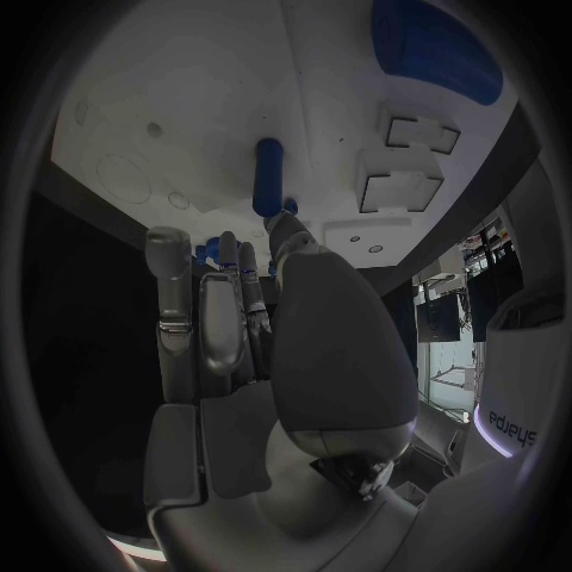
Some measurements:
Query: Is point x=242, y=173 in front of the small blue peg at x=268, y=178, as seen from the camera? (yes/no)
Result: no
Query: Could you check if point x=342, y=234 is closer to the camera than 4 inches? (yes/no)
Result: no
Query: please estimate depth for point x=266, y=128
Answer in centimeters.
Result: Maybe 7.3 centimeters.
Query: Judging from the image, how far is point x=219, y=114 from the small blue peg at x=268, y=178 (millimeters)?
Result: They're about 41 millimeters apart.
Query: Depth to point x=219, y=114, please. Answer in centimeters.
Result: Roughly 6.3 centimeters.
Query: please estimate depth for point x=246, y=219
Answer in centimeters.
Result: It's 16.7 centimeters away.
